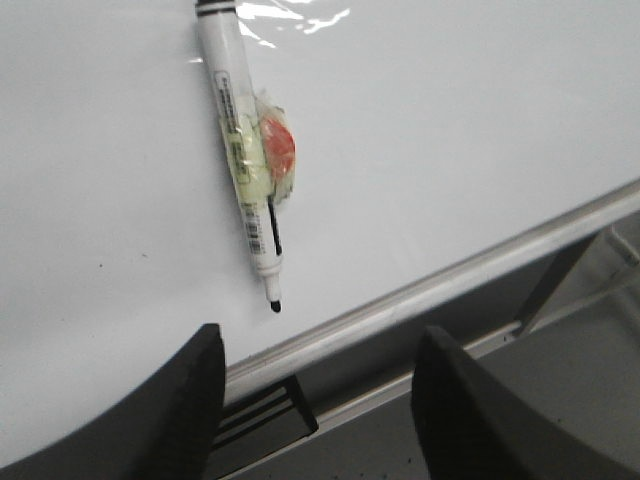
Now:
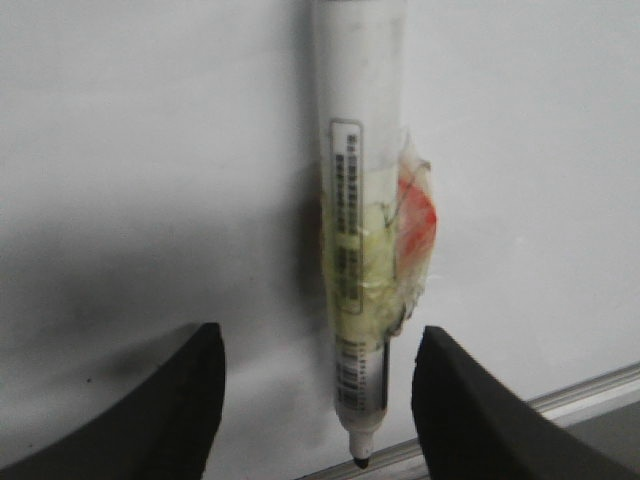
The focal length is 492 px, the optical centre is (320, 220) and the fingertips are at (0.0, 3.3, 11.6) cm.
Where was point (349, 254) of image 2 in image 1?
[236, 145]
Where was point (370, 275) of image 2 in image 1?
[250, 157]
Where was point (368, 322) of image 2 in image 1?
[255, 188]
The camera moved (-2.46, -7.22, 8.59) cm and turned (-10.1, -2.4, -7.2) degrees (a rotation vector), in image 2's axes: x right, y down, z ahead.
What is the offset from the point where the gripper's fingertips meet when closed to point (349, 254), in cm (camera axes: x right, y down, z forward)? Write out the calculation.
Match in image 1: (236, 145)
Lens distortion: small
Corrected for the turn = (236, 145) rotated by (10.1, 2.4, 7.2) degrees = (270, 45)
Shift in y = 45 - 254 = -209 px
Pixels from centre = 45 - 220 = -175 px
Depth = (focal length · move down - pixels from centre · move ahead) / shift = (492 · (-7.22) - (-175) · 8.59) / (-209) = (-3552.24 - (-1503.25)) / (-209) = -2048.99 / (-209) = 9.8 cm
Right of the camera = (x - centre x) · depth / focal length = (349 - 320) · 9.8 / 492 = 0.6 cm
Down from the camera = (y - centre y) · depth / focal length = (254 - 220) · 9.8 / 492 = 0.7 cm
From the fingertips = (right, down, depth) - fingertips = (0.6, 0.7, 9.8) - (0.0, 3.3, 11.6) = (0.6, -2.6, -1.8) cm
Between the fingers? no
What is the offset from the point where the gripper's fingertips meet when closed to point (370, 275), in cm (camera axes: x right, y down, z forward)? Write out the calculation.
Match in image 1: (250, 157)
Lens distortion: small
Corrected for the turn = (250, 157) rotated by (10.1, 2.4, 7.2) degrees = (283, 59)
Shift in y = 59 - 275 = -216 px
Pixels from centre = 59 - 220 = -161 px
Depth = (focal length · move down - pixels from centre · move ahead) / shift = (492 · (-7.22) - (-161) · 8.59) / (-216) = (-3552.24 - (-1382.99)) / (-216) = -2169.25 / (-216) = 10.0 cm
Right of the camera = (x - centre x) · depth / focal length = (370 - 320) · 10.0 / 492 = 1.0 cm
Down from the camera = (y - centre y) · depth / focal length = (275 - 220) · 10.0 / 492 = 1.1 cm
From the fingertips = (right, down, depth) - fingertips = (1.0, 1.1, 10.0) - (0.0, 3.3, 11.6) = (1.0, -2.2, -1.6) cm
Between the fingers? no
